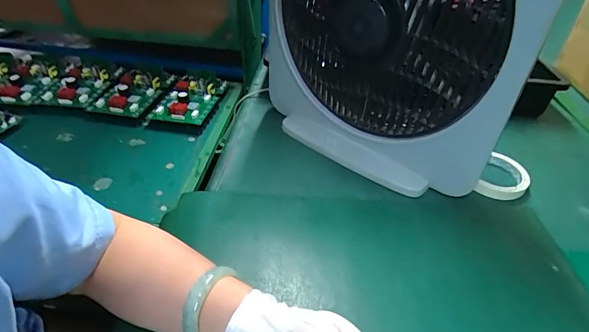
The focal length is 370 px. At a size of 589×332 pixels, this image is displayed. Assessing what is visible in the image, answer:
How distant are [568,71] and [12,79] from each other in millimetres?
1318

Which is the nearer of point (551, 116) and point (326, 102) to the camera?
point (326, 102)

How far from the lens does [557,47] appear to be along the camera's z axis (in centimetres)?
94.1

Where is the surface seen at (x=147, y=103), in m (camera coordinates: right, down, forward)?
(-0.329, -0.141, 0.838)

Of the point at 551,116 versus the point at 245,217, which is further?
the point at 551,116

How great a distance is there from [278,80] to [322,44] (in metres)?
0.111

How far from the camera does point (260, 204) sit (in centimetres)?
49.4

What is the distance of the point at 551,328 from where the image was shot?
374 mm

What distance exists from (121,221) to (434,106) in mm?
389

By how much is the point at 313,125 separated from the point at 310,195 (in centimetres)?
15.0

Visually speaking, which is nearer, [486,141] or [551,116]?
[486,141]

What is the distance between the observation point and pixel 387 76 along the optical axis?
50.4 cm

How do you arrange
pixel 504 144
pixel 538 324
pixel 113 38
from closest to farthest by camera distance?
pixel 538 324 < pixel 504 144 < pixel 113 38

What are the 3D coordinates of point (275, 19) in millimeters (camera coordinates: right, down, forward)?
(-28, -212, 540)

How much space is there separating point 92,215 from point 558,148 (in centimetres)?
69.1

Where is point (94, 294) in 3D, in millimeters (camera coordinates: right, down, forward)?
(-194, 125, 363)

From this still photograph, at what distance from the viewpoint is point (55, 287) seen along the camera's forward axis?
326mm

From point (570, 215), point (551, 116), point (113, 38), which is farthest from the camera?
point (113, 38)

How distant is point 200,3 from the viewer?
0.849 meters

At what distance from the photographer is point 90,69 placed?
0.905m

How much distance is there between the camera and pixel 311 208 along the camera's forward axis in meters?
0.497

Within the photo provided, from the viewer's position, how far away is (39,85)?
0.870 meters

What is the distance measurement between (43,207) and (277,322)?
206 mm
